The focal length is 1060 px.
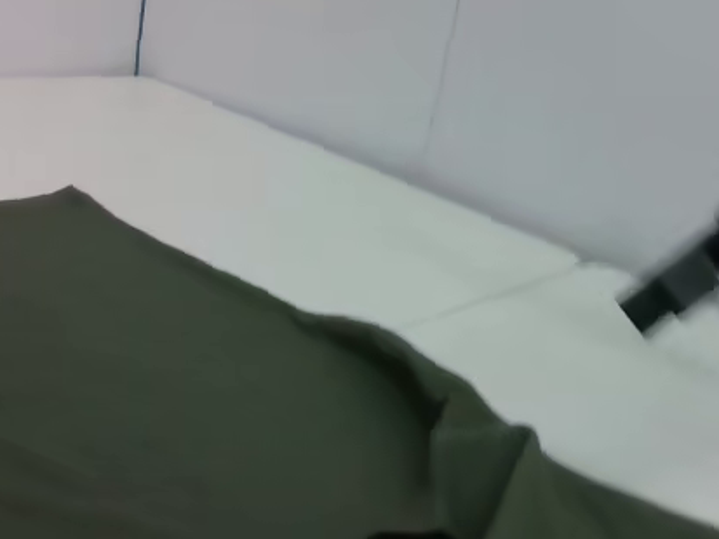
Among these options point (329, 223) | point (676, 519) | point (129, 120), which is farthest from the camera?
point (129, 120)

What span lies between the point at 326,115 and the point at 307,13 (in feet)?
0.33

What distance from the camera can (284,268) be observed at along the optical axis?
739mm

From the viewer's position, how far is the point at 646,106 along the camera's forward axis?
872 mm

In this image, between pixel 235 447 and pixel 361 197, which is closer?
pixel 235 447

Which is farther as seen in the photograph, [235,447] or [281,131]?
[281,131]

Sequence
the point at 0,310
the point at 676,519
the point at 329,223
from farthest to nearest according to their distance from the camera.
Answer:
the point at 329,223
the point at 0,310
the point at 676,519

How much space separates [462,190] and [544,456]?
18.75 inches

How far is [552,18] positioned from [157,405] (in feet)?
1.79

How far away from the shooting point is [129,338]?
1.923 feet

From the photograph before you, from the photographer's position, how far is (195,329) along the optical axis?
0.61m

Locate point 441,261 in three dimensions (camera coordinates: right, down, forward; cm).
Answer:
(6.3, -0.6, 82.0)

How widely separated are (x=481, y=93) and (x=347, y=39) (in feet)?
0.51

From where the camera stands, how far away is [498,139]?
958mm

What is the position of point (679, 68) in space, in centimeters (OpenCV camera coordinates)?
(25.9, -16.3, 85.2)

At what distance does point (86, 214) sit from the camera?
741 millimetres

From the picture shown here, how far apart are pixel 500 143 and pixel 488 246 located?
12.2 cm

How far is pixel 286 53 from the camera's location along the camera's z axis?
107.5 centimetres

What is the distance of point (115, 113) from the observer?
102.1 cm

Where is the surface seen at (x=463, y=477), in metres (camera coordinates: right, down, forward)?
(0.051, 0.102, 0.516)

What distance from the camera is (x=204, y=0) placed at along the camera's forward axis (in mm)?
1122

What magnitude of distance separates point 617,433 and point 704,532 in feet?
0.37

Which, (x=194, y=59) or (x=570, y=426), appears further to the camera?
(x=194, y=59)
